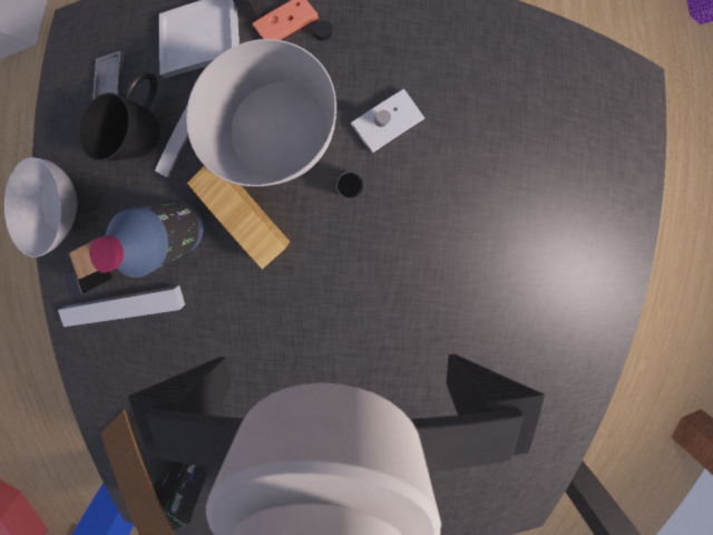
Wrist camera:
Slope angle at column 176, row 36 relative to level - 0 deg
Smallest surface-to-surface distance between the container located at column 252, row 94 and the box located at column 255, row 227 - 1.5 cm
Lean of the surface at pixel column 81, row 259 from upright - 90 deg
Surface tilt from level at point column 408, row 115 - 0 deg
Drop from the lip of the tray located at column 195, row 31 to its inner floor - 1.1 cm
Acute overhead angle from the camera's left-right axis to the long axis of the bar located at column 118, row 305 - 9 deg
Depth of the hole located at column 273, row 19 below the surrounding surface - 0.4 cm
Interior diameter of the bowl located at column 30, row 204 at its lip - 13.0 cm
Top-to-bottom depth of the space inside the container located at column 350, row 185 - 2.8 cm
